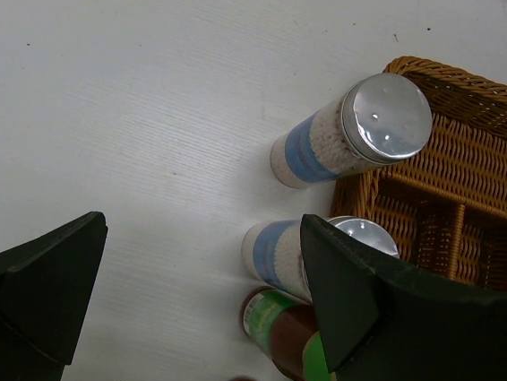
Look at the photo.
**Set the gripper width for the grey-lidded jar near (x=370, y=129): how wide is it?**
2.0 inches

